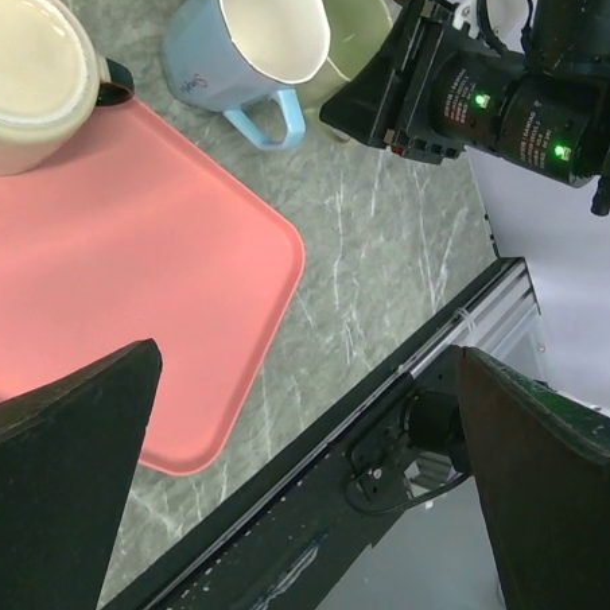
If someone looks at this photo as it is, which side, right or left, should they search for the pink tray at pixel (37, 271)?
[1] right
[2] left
2
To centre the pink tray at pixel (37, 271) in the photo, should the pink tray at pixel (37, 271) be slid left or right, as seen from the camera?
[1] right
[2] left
1
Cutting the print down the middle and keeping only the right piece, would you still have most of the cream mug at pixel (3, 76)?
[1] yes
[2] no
2
